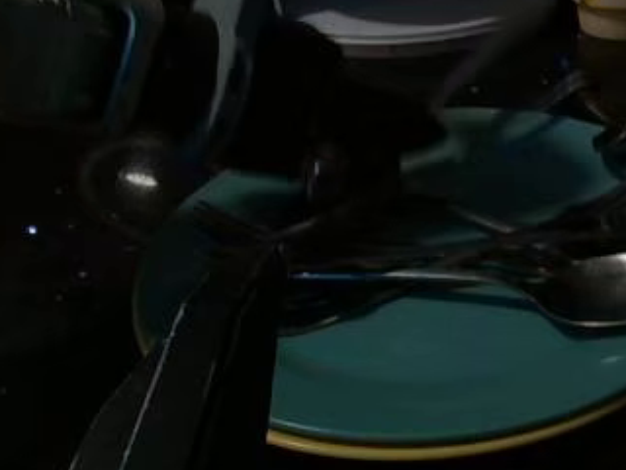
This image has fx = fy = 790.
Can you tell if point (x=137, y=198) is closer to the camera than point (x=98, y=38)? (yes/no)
No
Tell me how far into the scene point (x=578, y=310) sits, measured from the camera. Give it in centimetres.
Approx. 25.5 centimetres
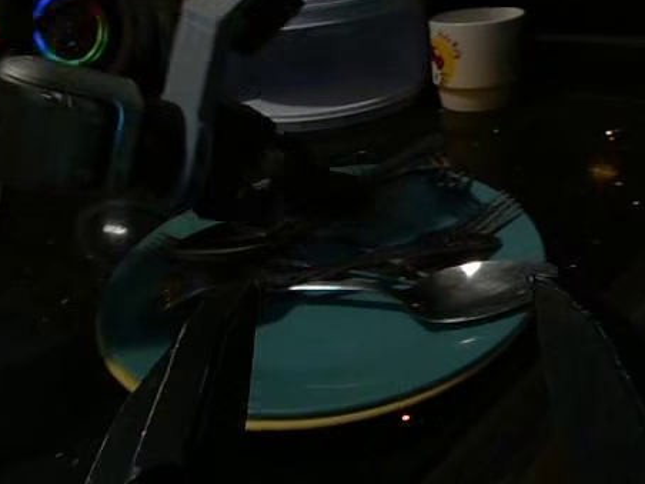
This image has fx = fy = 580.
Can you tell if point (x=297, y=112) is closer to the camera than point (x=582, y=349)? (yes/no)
No
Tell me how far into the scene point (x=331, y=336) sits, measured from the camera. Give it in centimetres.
Approx. 26.6 centimetres
